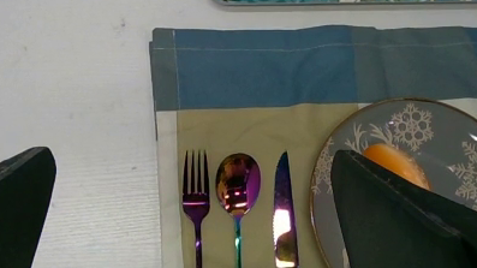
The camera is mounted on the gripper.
Quick one: lateral offset from the jaws to the grey reindeer plate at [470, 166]?
A: left: 0.245 m
B: right: 0.245 m
B
